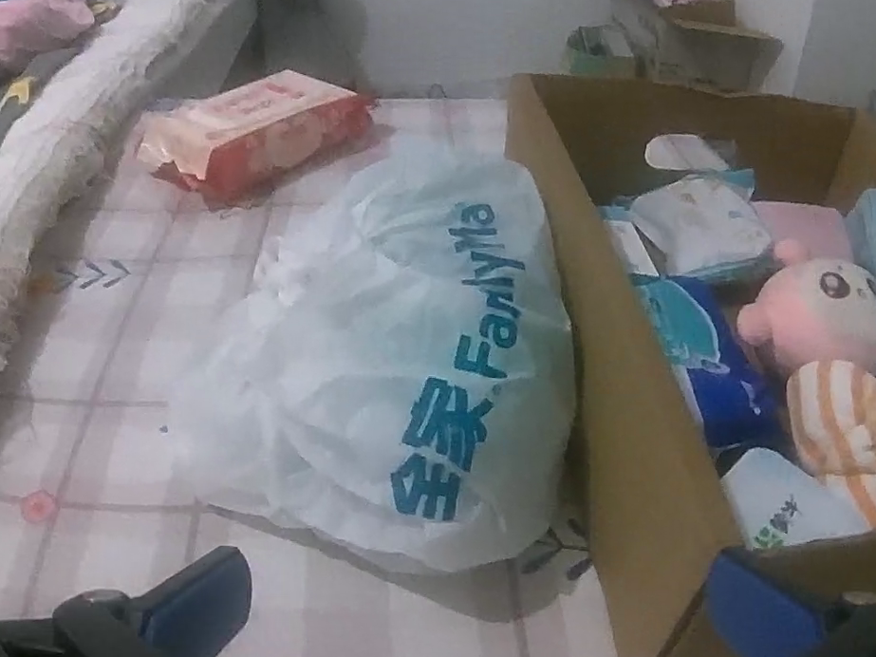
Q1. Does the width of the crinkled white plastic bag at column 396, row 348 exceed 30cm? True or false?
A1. false

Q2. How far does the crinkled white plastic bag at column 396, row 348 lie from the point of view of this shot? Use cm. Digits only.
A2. 26.8

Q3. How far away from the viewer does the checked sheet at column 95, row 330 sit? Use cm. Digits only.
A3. 40.9

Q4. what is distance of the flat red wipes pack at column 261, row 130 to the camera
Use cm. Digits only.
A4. 52.6

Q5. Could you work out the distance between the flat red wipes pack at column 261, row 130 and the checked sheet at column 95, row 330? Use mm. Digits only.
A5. 219

